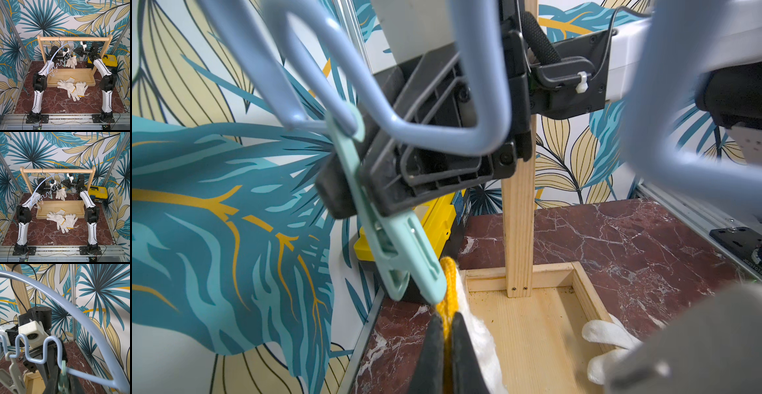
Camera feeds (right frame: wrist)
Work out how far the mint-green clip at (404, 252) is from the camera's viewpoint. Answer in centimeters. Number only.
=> 8.0
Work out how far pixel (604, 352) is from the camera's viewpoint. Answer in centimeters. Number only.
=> 33.2
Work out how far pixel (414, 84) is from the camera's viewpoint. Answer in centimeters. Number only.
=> 9.3
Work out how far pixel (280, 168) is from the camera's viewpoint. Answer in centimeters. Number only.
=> 34.1
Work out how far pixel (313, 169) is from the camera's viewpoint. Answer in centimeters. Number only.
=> 40.6
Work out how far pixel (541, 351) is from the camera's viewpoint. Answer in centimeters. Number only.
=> 35.6
